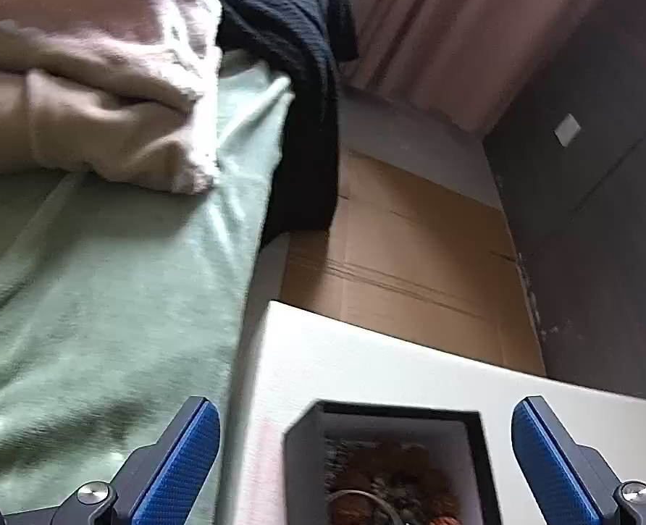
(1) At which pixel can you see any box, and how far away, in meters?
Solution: (396, 517), 0.21 metres
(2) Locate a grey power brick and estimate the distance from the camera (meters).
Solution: I can't spot any grey power brick.
